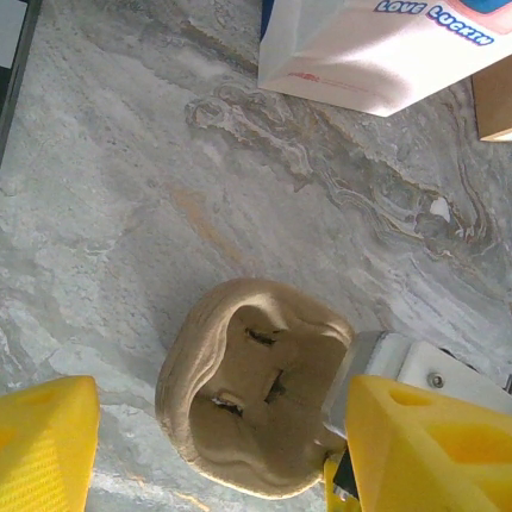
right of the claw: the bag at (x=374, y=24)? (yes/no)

Yes.

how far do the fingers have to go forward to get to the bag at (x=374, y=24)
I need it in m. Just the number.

0.21

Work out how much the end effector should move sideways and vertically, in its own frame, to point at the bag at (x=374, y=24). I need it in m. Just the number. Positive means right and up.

(0.08, 0.06)

